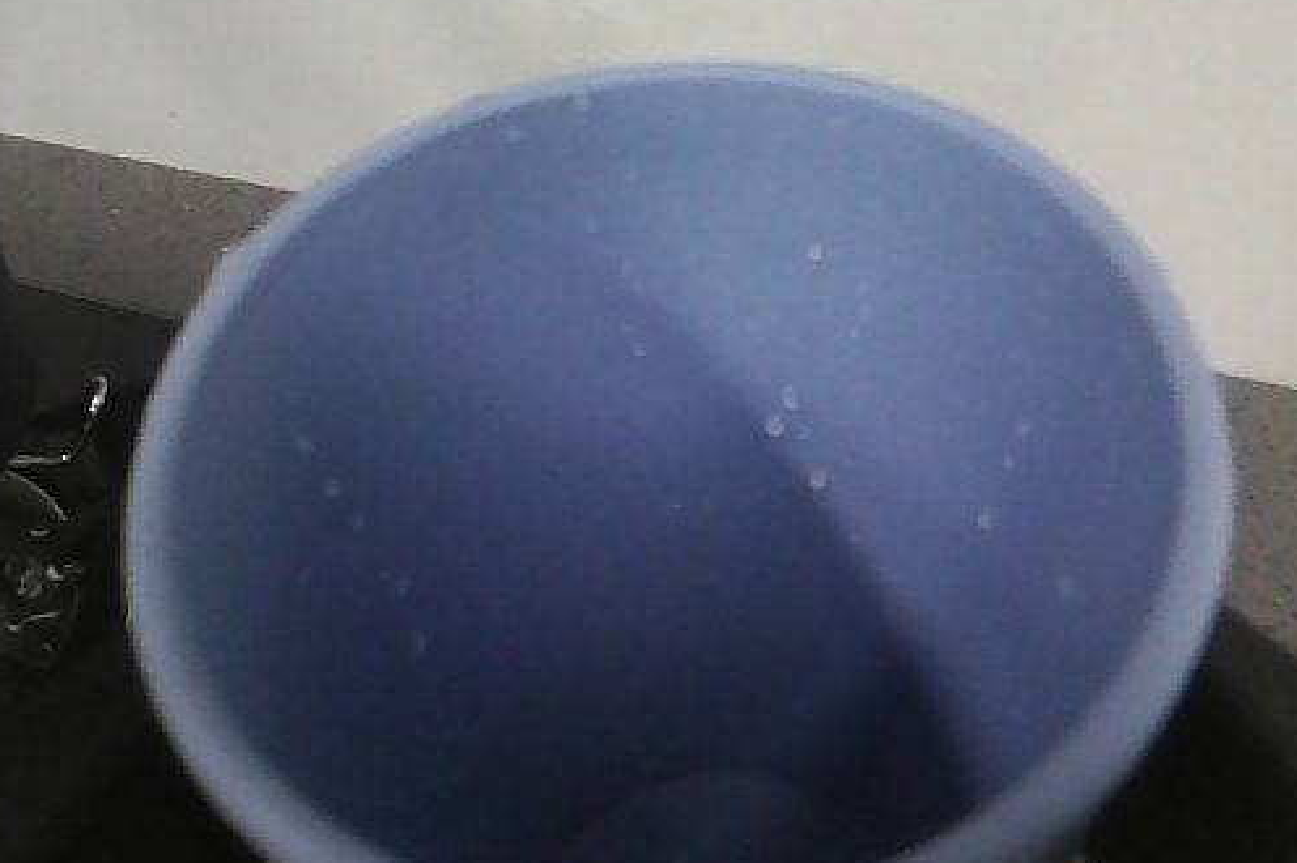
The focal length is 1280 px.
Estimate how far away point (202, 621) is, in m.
0.080
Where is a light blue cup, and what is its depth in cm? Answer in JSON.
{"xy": [678, 498], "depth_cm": 13.5}
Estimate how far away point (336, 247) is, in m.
0.103
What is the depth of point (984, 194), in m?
0.104
